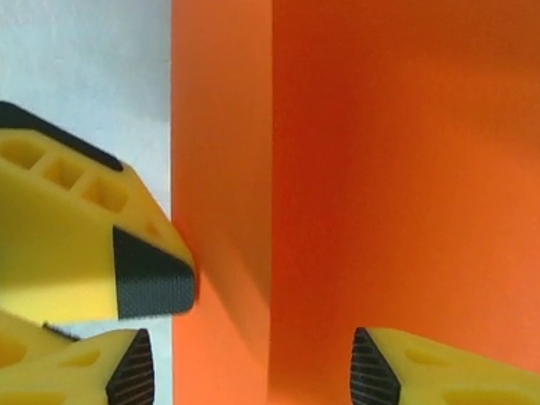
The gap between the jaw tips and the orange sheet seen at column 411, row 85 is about 0.08 metres.
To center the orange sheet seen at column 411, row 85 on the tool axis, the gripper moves 0.04 metres right and 0.03 metres up.
